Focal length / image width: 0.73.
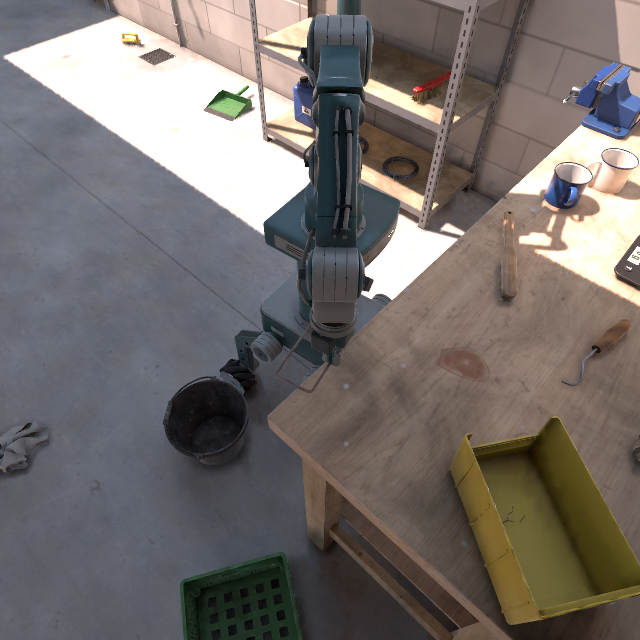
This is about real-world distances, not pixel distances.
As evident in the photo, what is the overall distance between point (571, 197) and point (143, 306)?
172.6cm

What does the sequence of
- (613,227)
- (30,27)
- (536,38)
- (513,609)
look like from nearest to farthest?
1. (513,609)
2. (613,227)
3. (536,38)
4. (30,27)

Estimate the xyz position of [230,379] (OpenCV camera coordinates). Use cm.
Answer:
(-33.8, 22.5, 178.8)

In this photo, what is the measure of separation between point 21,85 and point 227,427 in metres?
3.105

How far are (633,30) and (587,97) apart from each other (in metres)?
0.625

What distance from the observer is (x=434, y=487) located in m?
0.767

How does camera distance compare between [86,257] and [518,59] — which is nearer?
[518,59]

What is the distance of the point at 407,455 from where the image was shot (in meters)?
0.800

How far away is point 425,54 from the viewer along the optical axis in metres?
2.337

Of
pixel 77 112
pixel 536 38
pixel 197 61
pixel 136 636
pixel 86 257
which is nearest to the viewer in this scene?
pixel 136 636

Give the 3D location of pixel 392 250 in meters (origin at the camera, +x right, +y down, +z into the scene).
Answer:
(0.358, -0.343, 2.337)

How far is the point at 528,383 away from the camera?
88.4 cm

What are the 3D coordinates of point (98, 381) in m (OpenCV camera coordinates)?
(-0.885, 0.246, 1.889)

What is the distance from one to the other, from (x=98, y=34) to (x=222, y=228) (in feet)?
8.639

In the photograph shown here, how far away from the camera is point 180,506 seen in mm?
1598

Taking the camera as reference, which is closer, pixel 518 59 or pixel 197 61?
pixel 518 59

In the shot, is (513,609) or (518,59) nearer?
(513,609)

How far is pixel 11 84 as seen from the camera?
3.325m

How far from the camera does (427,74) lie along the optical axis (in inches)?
88.71

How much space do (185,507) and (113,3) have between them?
14.095 feet

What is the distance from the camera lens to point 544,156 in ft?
7.313

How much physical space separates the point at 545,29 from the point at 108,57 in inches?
122.71

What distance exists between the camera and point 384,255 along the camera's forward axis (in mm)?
2316
